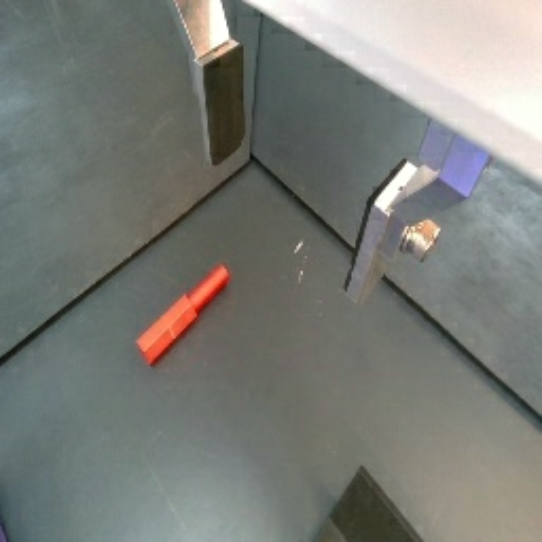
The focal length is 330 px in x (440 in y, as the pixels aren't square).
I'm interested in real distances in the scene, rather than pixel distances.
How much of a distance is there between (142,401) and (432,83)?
291mm

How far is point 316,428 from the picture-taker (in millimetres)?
283

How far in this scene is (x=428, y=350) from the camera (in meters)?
0.319

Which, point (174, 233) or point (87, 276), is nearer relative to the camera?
point (87, 276)

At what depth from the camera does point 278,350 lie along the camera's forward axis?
31.8cm

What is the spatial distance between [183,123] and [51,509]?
30.5 cm

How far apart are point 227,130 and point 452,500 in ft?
0.877

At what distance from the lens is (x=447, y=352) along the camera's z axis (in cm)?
31.8

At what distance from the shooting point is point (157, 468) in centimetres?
26.7

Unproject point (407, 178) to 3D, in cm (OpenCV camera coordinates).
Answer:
(4.8, -2.4, 11.0)

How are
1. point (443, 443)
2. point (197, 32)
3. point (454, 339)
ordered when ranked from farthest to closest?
point (454, 339) → point (443, 443) → point (197, 32)

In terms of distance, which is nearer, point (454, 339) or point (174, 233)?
point (454, 339)

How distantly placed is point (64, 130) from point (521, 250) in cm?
43.5

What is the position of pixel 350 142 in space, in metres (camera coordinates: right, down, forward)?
(0.096, -0.110, 0.372)

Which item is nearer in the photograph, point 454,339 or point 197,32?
point 197,32

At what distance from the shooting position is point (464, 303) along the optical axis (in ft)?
1.029

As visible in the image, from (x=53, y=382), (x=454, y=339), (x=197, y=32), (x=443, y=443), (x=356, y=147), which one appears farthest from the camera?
(x=356, y=147)

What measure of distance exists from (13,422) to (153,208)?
0.197m

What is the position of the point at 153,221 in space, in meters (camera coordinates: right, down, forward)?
(-0.125, -0.044, 0.371)

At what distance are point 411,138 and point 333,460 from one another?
0.249m

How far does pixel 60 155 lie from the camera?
32.1 cm

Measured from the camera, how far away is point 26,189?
308 mm

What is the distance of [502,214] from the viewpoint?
29.9cm
